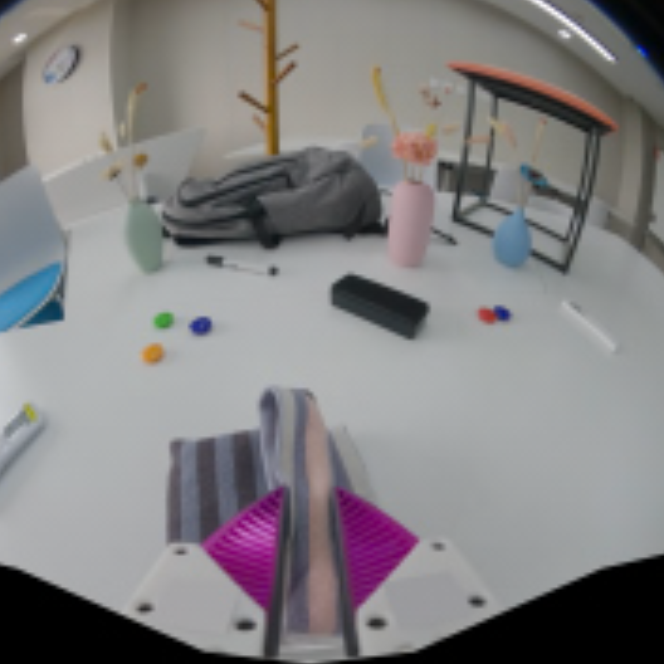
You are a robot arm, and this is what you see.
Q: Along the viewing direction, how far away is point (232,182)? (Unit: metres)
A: 0.599 metres
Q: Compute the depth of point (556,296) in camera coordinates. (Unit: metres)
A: 0.563 metres
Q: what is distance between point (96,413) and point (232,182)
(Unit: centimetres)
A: 50.1 centimetres
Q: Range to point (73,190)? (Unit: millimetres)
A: 1064 millimetres
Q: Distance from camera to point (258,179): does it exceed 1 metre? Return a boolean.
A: False
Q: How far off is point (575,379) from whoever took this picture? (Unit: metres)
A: 0.374 metres
